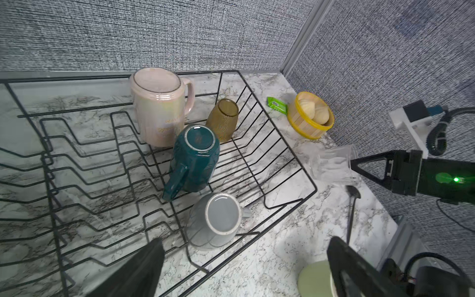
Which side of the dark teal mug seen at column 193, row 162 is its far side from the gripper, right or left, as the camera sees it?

left

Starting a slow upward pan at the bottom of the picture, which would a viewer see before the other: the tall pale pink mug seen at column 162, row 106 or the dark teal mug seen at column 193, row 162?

the dark teal mug

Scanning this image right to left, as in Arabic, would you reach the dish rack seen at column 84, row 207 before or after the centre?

after

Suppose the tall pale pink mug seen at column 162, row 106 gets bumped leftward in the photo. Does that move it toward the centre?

no

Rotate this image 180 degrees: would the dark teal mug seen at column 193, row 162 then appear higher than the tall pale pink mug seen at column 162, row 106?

yes

